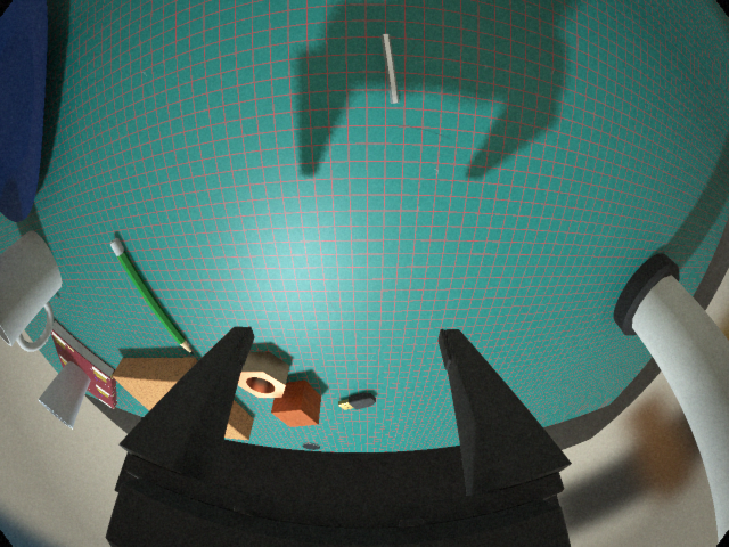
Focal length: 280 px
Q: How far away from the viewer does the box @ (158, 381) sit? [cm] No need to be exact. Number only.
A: 19
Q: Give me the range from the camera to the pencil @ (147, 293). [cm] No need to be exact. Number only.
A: 17
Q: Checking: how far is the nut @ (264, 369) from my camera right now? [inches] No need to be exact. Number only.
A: 7
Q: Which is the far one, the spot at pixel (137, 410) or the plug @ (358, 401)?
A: spot at pixel (137, 410)
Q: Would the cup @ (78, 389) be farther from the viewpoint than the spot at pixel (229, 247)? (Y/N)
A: Y
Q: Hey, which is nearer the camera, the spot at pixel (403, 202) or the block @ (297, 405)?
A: spot at pixel (403, 202)
